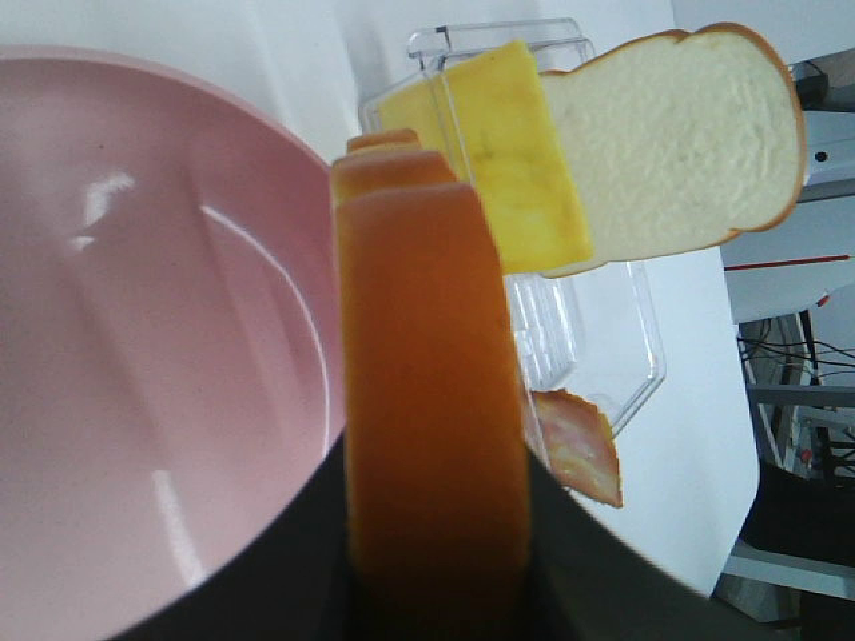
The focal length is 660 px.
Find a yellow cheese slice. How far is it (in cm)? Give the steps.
Pixel: (517, 170)
Edges: (450, 68), (516, 272)
Apparent size = √((516 - 450)² + (272 - 68)²) = 214 px
Actual size ≈ 7.9 cm
Depth = focal length · actual size / apparent size = 660 · 7.9 / 214 = 24.4 cm
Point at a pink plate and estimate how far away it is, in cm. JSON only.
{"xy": [170, 359], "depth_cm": 20.7}
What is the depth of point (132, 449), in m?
0.196
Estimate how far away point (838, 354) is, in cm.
287.6
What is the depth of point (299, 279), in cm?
24.0
